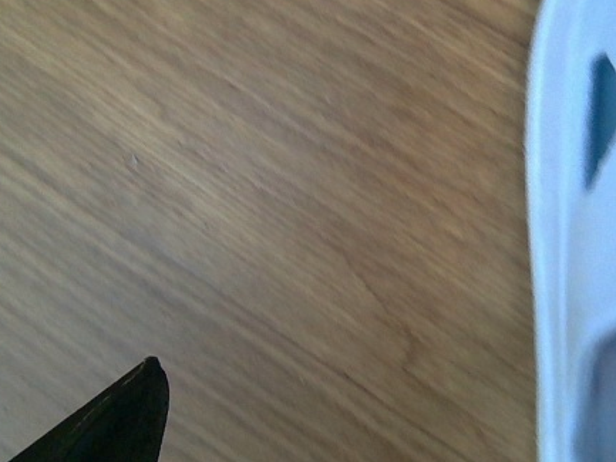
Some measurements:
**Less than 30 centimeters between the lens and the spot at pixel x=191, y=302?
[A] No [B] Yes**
B

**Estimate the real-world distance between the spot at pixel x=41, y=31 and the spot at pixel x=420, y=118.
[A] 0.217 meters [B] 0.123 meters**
B

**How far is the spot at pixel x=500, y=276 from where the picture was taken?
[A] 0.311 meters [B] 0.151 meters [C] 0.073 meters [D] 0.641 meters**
B

